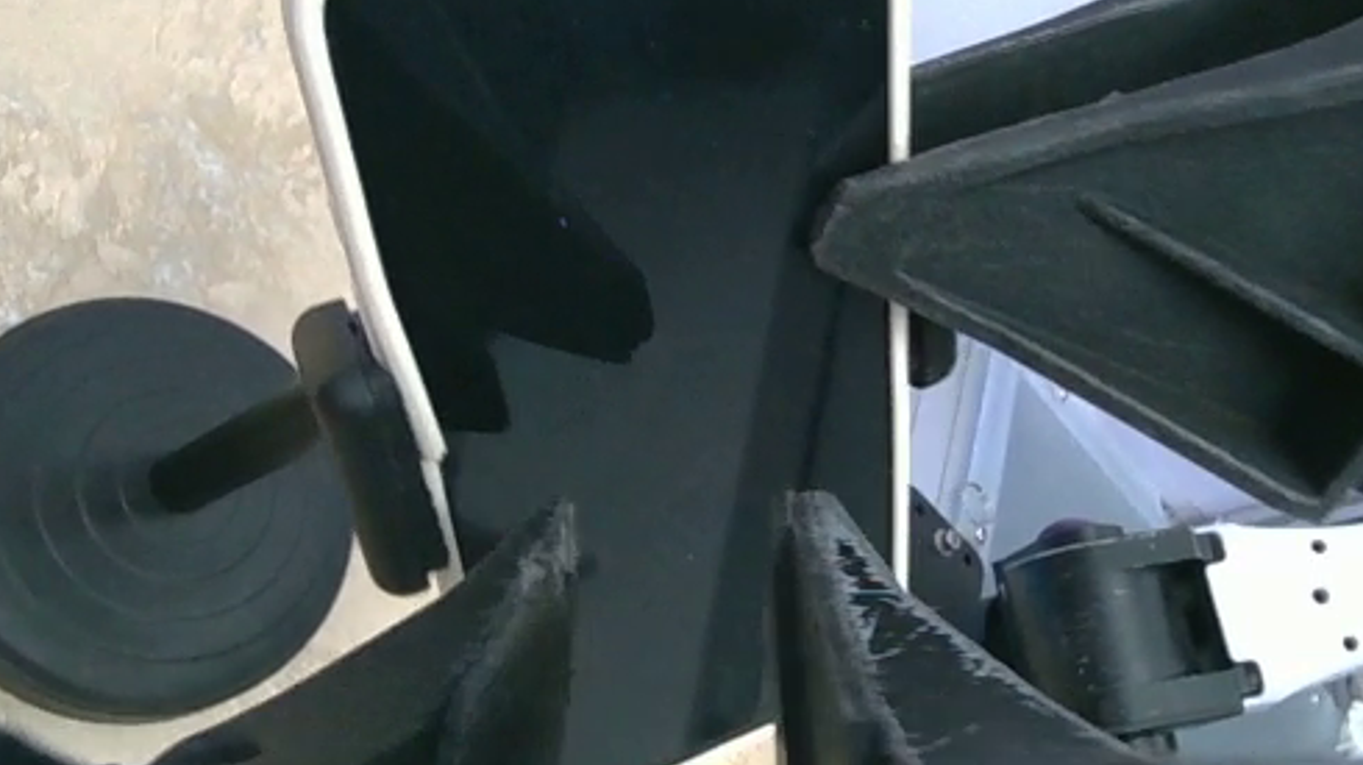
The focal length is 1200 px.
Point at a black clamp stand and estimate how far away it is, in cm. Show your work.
Position in the image: (129, 521)
Endpoints: (92, 301), (224, 696)
Span in the image = sqrt((224 - 92)^2 + (696 - 301)^2) = 416 px
True span: about 11.0 cm
Distance from the camera = focal length * true span / span in the image = 1200 * 11.0 / 416 = 31.7 cm
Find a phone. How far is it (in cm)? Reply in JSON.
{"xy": [596, 12], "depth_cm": 13.8}
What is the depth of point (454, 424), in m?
0.155
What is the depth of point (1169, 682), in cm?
41.0
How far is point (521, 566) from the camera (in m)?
0.125
